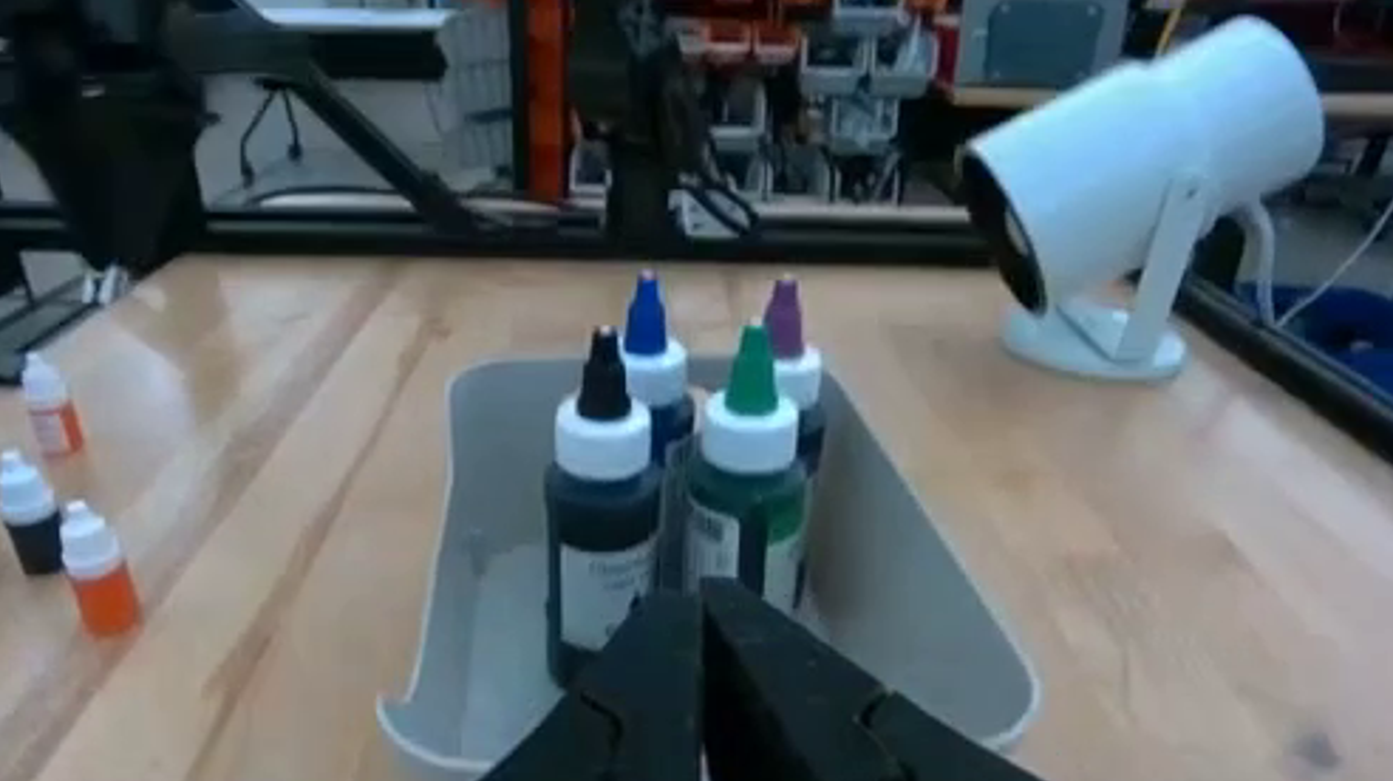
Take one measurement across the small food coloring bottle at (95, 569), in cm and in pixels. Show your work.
True span ≈ 5.0 cm
Edge pixels: (72, 502), (118, 632)
Apparent span = √((118 − 72)² + (632 − 502)²) = 138 px
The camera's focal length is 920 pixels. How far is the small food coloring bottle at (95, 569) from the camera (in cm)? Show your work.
Distance from the camera = focal length × true span / apparent span = 920 × 5.0 / 138 = 33.3 cm
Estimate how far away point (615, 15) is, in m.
0.603
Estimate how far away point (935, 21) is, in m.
2.059
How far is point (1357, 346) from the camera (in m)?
2.294
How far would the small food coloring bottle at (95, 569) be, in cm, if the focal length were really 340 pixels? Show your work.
Distance from the camera = focal length × true span / apparent span = 340 × 5.0 / 138 = 12.3 cm
